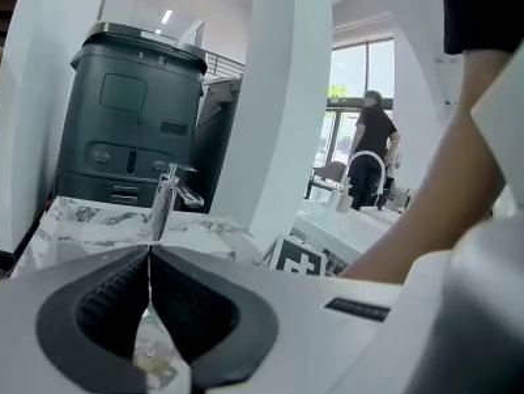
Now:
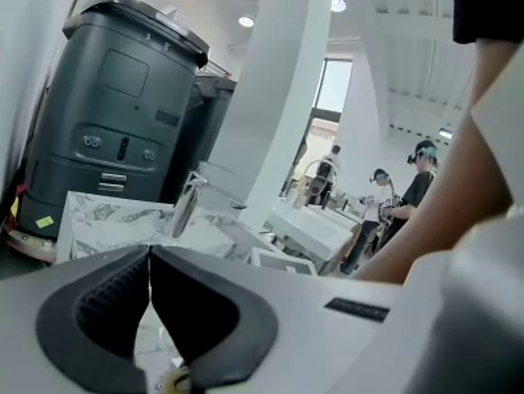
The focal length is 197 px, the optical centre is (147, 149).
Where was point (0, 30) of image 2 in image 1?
[12, 73]
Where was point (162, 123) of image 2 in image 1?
[169, 134]
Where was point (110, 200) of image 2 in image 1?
[93, 204]
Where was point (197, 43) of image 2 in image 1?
[194, 52]
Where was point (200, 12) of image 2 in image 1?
[227, 20]
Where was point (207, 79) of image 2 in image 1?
[223, 84]
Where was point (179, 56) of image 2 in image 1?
[179, 68]
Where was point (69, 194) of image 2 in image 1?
[57, 198]
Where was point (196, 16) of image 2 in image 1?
[224, 24]
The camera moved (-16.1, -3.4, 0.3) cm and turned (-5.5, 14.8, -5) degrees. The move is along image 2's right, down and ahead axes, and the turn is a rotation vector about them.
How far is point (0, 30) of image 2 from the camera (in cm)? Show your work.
In image 1: (12, 73)
Lens distortion: too large to triangulate
Depth by eye ≈ 38.8 cm
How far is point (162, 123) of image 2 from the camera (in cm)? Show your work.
In image 1: (169, 134)
Lens distortion: small
Corrected for the turn = (169, 134) rotated by (5.5, -14.8, 5) degrees = (120, 114)
Disparity in x = 120 - 162 = -42 px
Pixels from centre = 120 - 147 = -27 px
Depth = (focal length · move right - pixels from centre · move ahead) / disparity = (197 · (-16.1) - (-27) · 0.3) / (-42) = (-3171.7 - (-8.1)) / (-42) = -3163.6 / (-42) = 75.3 cm
